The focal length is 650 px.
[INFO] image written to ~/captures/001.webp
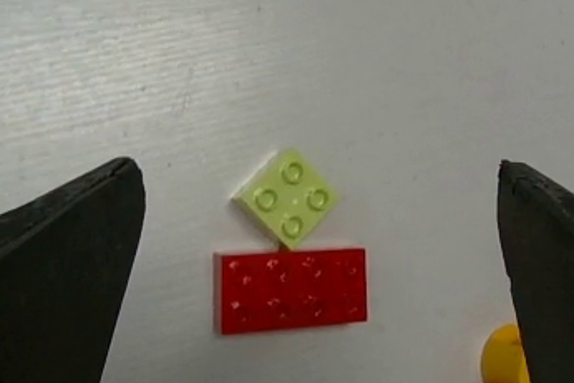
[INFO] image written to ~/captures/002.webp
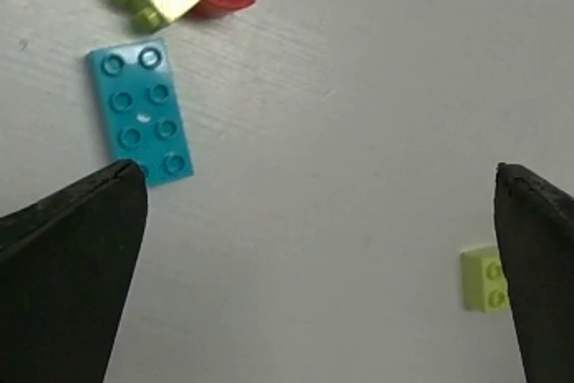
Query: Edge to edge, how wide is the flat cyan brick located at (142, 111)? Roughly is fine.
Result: 3 cm
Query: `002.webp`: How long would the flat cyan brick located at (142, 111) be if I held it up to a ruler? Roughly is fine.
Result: 6 cm
